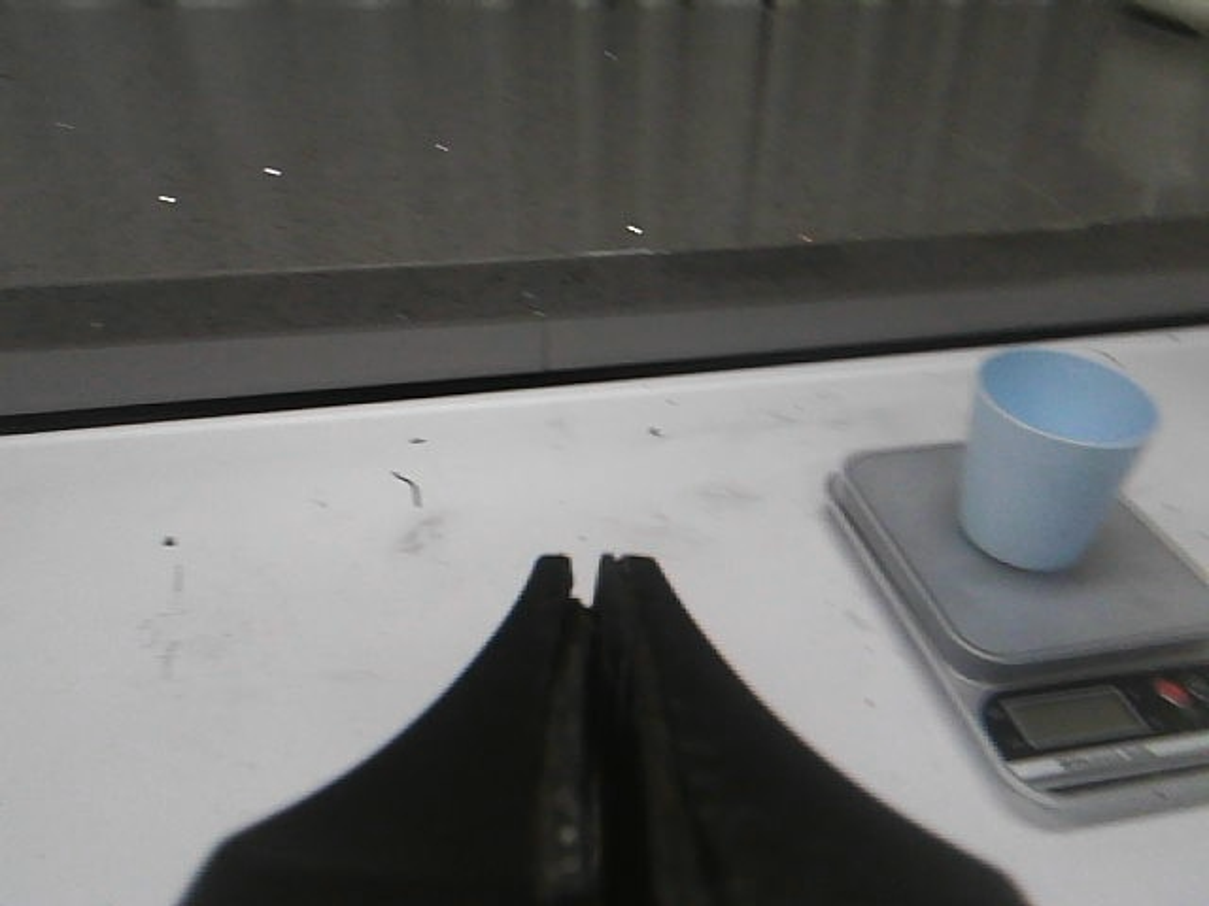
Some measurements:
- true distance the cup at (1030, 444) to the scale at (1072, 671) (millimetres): 102
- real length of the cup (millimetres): 102
